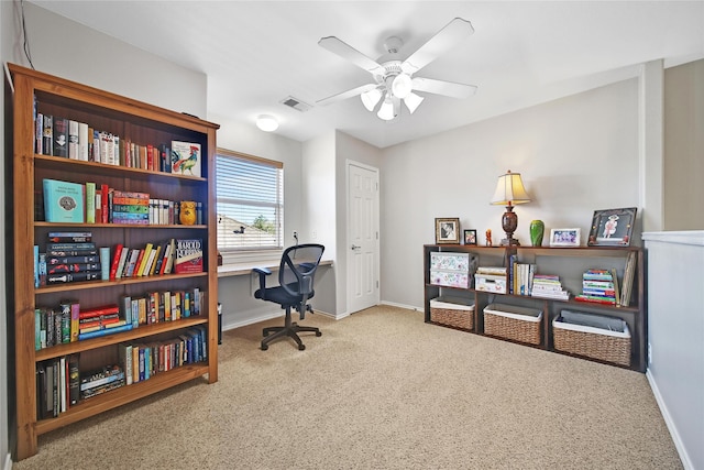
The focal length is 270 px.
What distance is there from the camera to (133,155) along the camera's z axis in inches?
71.7

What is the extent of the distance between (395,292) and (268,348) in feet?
6.96

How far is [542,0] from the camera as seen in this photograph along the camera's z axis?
1610 mm

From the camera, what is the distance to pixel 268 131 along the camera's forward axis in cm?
348

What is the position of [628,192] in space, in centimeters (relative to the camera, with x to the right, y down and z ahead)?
(251, -39, 249)

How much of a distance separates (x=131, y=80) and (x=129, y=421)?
2.29m

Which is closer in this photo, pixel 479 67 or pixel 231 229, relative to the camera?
pixel 479 67

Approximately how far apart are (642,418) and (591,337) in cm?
84

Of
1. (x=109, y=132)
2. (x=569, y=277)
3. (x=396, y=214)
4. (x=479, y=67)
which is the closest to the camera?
(x=109, y=132)

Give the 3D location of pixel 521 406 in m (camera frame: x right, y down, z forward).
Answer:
(1.07, 1.08, 1.73)

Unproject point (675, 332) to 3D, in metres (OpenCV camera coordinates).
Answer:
(1.73, 0.52, 1.47)

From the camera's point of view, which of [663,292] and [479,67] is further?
[479,67]

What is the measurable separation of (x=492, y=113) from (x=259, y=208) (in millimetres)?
3058

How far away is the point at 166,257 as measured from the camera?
6.45 ft

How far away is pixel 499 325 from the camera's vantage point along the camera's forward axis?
9.34 ft

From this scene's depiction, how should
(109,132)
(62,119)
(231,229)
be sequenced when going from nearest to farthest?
(62,119) → (109,132) → (231,229)

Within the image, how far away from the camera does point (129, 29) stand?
1857mm

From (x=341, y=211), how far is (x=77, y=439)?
115 inches

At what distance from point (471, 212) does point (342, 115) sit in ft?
6.46

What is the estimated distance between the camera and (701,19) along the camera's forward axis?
1.76 m

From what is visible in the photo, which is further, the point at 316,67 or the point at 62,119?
the point at 316,67

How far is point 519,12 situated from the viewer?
1697 millimetres

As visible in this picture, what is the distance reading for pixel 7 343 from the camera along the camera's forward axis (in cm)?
135
